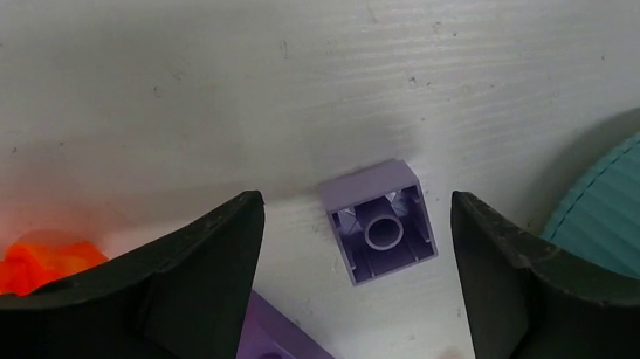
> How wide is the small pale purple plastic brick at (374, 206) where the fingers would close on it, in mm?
approximately 31 millimetres
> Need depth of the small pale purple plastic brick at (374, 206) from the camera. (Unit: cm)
approximately 15.2 centimetres
